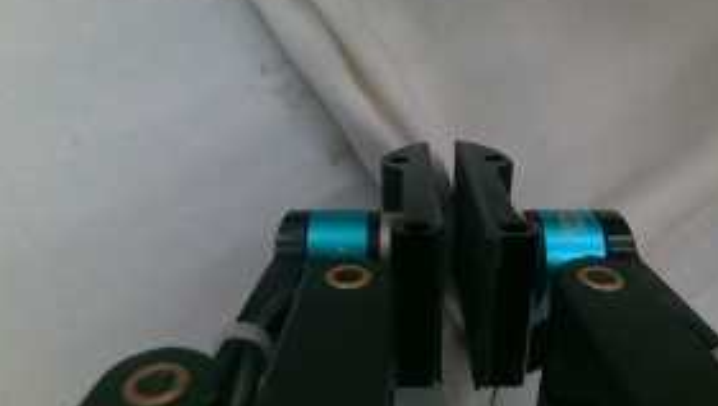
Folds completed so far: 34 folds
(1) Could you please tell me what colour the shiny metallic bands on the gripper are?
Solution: The shiny metallic bands are bright blue.
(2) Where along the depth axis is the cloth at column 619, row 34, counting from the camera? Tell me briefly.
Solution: It's roughly 13 cm from the lens.
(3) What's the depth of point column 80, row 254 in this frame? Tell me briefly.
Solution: Depth: 11 cm.
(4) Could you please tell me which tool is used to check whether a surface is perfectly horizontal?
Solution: A spirit level
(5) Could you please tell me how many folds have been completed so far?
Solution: 34 folds
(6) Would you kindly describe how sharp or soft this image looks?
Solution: The image looks rather soft and slightly blurry, with little fine detail.
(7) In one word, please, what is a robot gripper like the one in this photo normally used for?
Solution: Grasping
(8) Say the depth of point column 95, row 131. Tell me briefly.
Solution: That's 12 cm.
